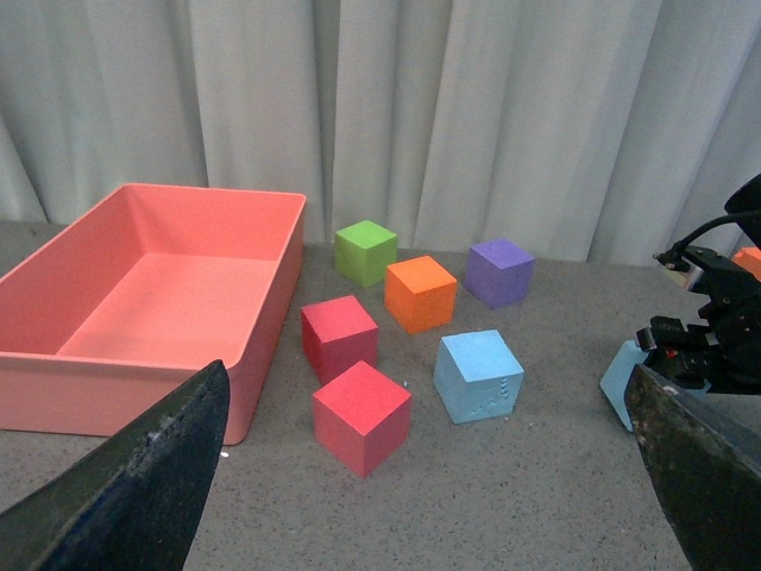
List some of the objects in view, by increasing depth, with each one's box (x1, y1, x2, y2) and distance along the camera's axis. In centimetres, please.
1. red cube: [313, 362, 411, 478]; 37.4 cm
2. red cube: [301, 295, 378, 385]; 45.6 cm
3. orange cube: [385, 256, 457, 334]; 52.6 cm
4. purple cube: [465, 238, 535, 309]; 57.5 cm
5. green cube: [334, 220, 397, 288]; 59.9 cm
6. pink plastic bin: [0, 184, 306, 445]; 60.4 cm
7. orange cube: [732, 247, 761, 281]; 63.3 cm

